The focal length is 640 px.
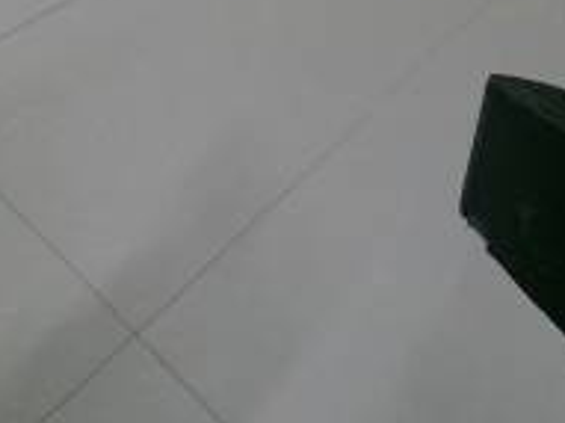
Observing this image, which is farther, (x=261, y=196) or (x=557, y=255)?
(x=261, y=196)

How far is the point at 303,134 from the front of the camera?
191 millimetres

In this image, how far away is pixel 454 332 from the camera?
171 millimetres

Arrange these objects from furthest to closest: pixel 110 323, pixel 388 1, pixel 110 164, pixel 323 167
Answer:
pixel 388 1 > pixel 323 167 > pixel 110 164 > pixel 110 323

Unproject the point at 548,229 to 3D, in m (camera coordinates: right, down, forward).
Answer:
(0.034, 0.002, 0.091)

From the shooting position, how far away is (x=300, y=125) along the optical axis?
0.192 metres

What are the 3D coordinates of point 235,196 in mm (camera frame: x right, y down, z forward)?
(-13, -4, 172)

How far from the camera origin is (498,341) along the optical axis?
174mm

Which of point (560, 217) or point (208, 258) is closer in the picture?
point (560, 217)

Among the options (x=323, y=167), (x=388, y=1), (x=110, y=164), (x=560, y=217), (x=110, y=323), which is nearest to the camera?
(x=560, y=217)

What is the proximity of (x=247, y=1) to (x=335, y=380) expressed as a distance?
0.128 metres

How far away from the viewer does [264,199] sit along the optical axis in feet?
0.574

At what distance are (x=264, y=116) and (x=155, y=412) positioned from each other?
0.091m

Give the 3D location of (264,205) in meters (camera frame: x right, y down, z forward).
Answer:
(-0.005, -0.002, 0.174)

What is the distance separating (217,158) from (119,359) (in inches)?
2.47

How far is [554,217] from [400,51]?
14.4 cm

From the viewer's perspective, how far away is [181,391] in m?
0.141

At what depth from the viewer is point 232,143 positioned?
182 millimetres

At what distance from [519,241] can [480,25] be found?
0.168 metres

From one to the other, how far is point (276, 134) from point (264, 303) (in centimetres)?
5.3

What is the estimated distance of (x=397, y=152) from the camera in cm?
19.8

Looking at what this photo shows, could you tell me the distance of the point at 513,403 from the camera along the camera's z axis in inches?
6.55
